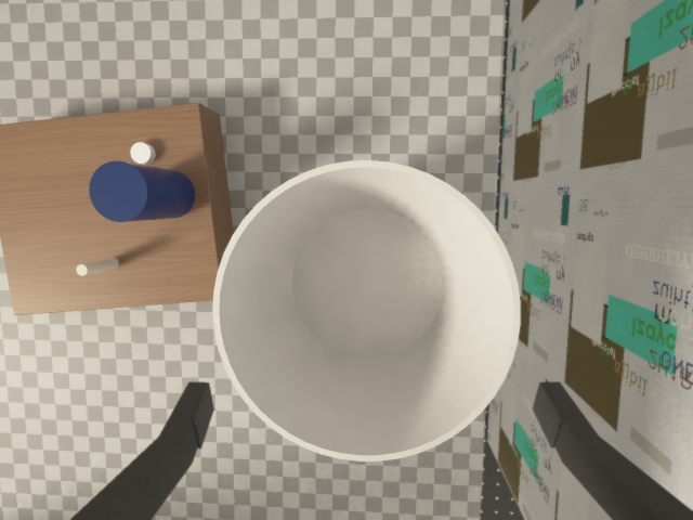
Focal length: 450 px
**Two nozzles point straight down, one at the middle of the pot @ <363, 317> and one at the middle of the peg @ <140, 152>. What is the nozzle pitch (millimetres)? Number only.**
165

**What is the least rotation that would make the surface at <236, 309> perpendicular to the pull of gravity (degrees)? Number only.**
80

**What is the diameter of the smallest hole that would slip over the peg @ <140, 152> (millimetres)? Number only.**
13

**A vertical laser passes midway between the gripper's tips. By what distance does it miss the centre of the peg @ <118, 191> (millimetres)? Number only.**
145

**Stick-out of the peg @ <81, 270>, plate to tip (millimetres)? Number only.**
33

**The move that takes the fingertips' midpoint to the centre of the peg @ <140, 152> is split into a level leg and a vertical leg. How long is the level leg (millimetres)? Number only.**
171

